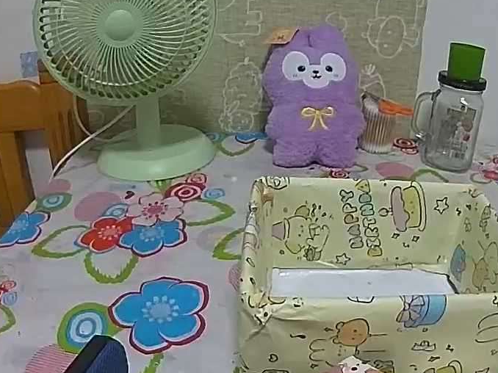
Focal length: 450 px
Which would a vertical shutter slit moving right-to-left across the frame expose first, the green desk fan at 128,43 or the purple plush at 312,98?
The purple plush.
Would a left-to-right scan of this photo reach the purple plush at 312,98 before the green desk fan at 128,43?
No.
